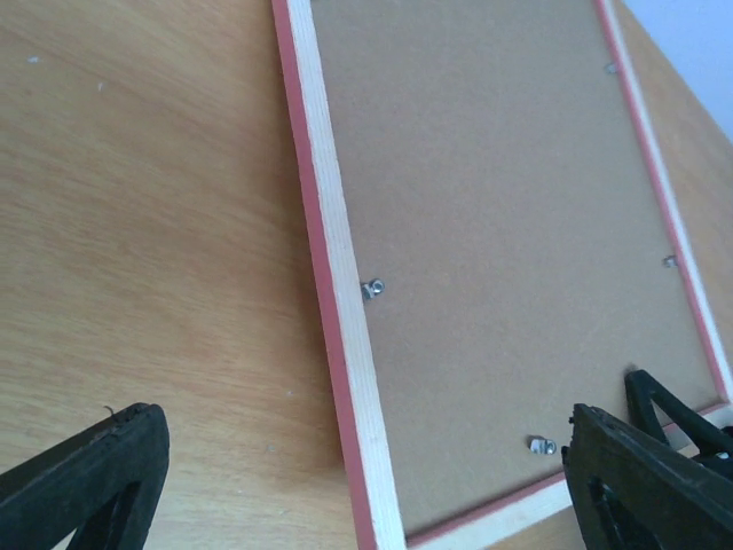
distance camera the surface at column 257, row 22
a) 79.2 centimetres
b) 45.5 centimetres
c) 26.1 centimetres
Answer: c) 26.1 centimetres
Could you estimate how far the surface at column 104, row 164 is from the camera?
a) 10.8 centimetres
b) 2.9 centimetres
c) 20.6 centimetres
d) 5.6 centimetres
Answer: c) 20.6 centimetres
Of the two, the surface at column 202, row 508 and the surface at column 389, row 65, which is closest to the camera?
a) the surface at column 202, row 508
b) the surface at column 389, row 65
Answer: a) the surface at column 202, row 508
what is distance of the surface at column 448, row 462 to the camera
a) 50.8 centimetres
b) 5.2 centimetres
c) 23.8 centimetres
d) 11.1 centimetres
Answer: c) 23.8 centimetres
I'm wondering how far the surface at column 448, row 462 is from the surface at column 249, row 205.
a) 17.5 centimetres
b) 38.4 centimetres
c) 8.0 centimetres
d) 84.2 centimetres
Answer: a) 17.5 centimetres
